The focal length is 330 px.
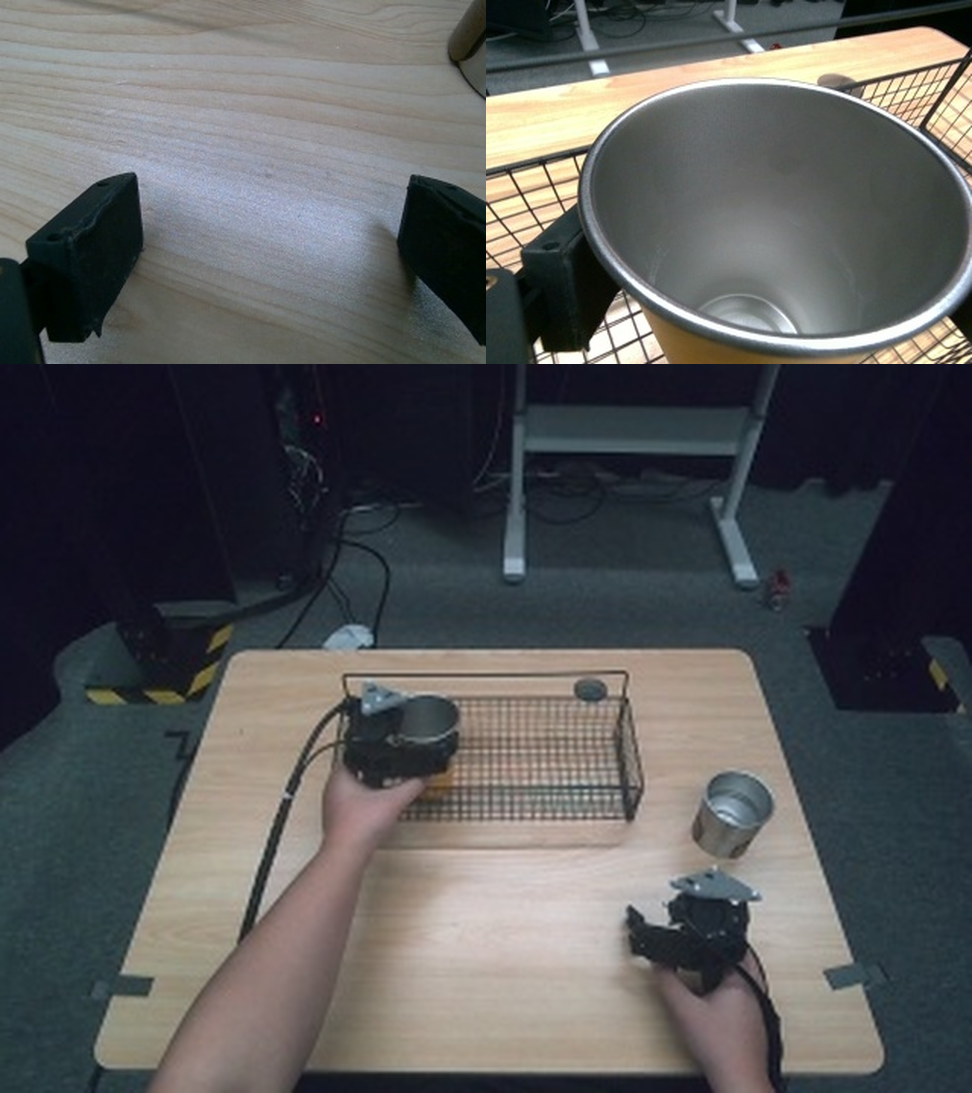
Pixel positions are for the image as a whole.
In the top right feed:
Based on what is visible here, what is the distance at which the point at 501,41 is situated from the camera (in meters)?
1.436

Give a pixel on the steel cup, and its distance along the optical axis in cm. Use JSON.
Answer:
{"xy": [781, 220], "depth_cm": 12.2}

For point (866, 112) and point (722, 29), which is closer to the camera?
point (866, 112)

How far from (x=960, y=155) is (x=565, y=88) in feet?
1.176

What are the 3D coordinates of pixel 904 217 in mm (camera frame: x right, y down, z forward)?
(44, 9, 82)

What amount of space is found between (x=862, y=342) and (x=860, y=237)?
0.057 metres

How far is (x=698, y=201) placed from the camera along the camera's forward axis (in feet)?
0.372

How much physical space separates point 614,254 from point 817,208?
0.076 metres

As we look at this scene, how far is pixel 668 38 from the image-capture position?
162.7 cm

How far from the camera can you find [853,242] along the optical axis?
101 millimetres

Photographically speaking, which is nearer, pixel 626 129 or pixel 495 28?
pixel 626 129

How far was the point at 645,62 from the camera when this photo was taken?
4.795 feet

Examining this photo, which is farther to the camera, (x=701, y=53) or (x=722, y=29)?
(x=722, y=29)

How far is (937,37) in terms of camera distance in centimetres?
46.1

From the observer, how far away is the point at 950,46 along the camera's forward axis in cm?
44.6

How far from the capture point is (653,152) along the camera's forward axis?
9.4 cm

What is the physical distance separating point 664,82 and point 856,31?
1.216 meters

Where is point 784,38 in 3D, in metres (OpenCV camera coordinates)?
(0.296, -0.765, 1.750)
